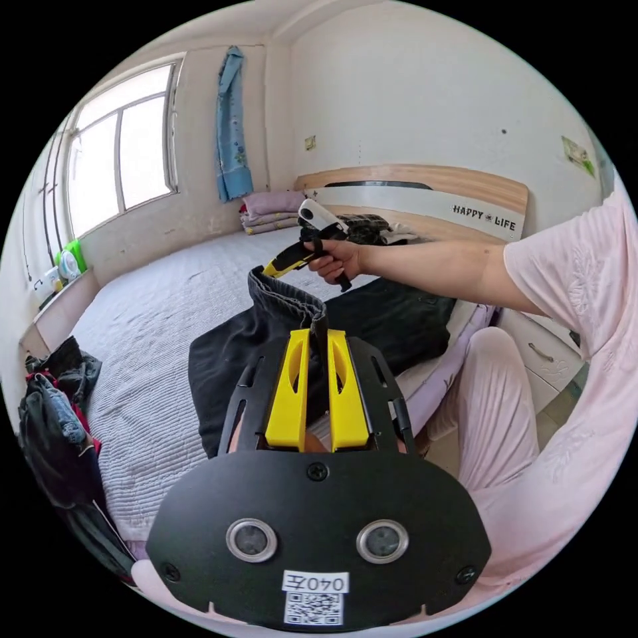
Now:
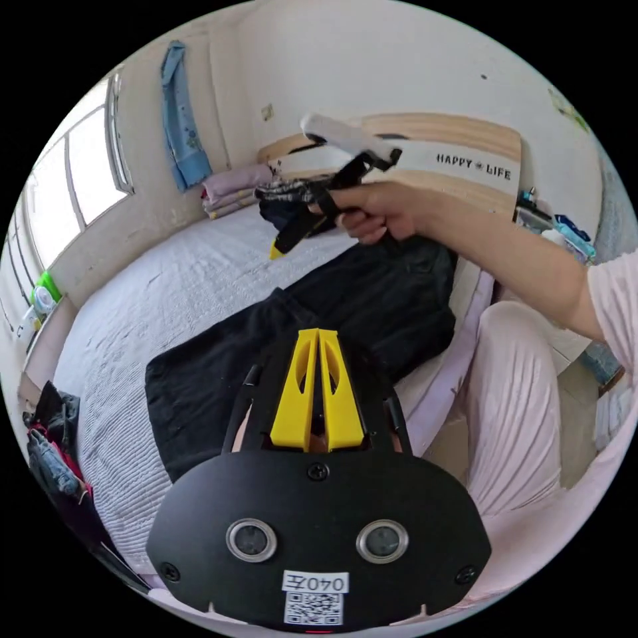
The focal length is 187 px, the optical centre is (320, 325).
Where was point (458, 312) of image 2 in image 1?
[453, 332]
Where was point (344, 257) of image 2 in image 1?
[370, 285]
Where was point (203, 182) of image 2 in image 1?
[244, 198]
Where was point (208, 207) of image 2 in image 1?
[246, 222]
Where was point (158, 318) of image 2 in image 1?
[206, 307]
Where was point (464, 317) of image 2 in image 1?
[458, 336]
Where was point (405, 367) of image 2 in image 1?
[413, 359]
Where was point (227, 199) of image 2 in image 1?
[265, 219]
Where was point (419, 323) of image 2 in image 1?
[424, 334]
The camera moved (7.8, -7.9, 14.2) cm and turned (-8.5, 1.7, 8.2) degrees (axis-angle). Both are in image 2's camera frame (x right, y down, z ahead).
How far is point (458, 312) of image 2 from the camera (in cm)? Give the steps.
Same point in image 1: (453, 332)
Lens distortion: too large to triangulate
Depth ≈ 36.5 cm
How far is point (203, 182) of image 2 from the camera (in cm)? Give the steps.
Same point in image 1: (244, 198)
Lens distortion: too large to triangulate
Depth ≈ 147.8 cm
